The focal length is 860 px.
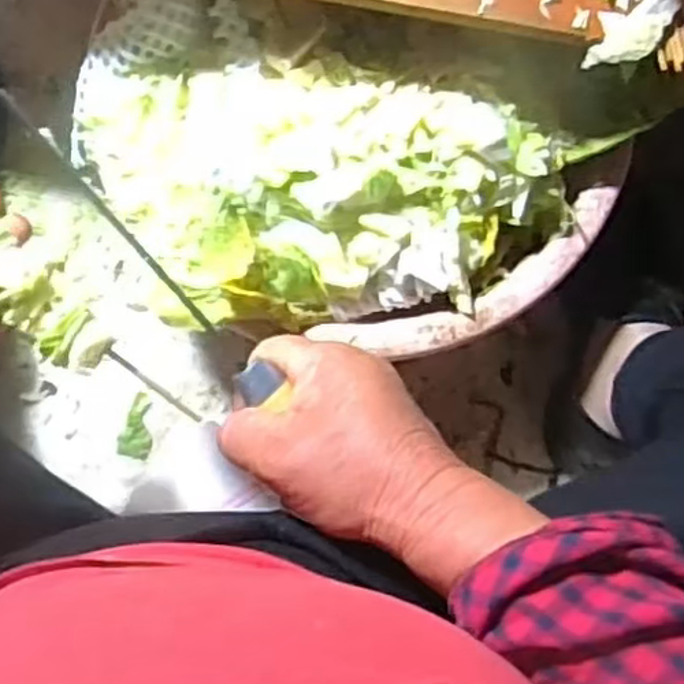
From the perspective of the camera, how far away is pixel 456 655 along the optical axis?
0.936ft

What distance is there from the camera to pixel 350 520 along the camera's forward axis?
361mm

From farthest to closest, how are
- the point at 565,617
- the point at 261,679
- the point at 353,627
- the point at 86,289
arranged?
the point at 86,289 > the point at 565,617 > the point at 353,627 > the point at 261,679

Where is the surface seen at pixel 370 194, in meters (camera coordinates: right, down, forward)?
(0.018, -0.099, 0.570)

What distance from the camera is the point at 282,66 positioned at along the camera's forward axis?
1.872ft

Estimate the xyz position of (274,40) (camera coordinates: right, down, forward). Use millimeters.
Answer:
(-46, -206, 568)

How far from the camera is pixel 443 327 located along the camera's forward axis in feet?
1.987

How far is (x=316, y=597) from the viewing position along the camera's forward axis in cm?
29.9

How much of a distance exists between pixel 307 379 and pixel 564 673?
14.8 cm

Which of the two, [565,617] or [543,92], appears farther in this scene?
[543,92]

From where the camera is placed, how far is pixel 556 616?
31.9 centimetres

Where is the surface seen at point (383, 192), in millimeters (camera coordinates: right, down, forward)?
(27, -101, 570)

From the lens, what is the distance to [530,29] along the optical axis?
50.9 cm

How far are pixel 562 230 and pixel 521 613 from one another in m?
0.345

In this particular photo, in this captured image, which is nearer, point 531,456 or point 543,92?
point 543,92

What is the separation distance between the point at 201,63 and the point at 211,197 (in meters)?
0.095

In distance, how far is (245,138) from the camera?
22.73 inches

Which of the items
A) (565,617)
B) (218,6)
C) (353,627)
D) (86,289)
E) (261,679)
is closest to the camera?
(261,679)

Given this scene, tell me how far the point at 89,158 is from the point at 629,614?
0.442 m

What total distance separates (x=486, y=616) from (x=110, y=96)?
0.428 metres

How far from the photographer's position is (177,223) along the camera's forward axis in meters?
0.584

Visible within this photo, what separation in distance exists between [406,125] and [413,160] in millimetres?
25

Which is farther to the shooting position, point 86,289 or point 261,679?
point 86,289
